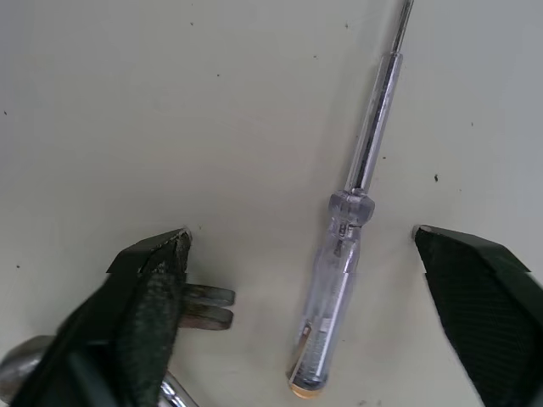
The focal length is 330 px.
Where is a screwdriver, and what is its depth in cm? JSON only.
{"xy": [351, 207], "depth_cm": 9.8}
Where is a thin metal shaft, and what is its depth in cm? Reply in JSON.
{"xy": [365, 160], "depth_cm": 9.5}
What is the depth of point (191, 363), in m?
0.108
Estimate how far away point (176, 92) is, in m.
0.090
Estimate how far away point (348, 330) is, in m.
0.107
